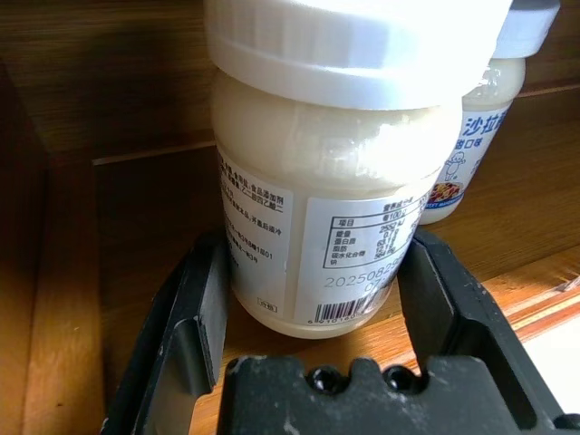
Q: Report the depth value at the white bottle at x=317, y=227.
A: 2.8 in
Q: Give the depth of the point at x=524, y=360 relative to the camera.
A: 2.5 in
Q: I want the depth gap: how far behind the point at x=314, y=100 is the point at x=496, y=289?
A: 3.3 in
Q: which is nearer, the point at x=408, y=323 or the point at x=254, y=82
A: the point at x=254, y=82
Q: Tell me how far into the scene the point at x=111, y=333 sits, measured from the camera.
A: 4.6 in
Q: If you measured straight from the white bottle at x=317, y=227 to the point at x=524, y=360 with a ruler, what would you get?
A: 1.8 in
Q: How far does the camera sit from the point at x=370, y=258?
A: 3.2 in
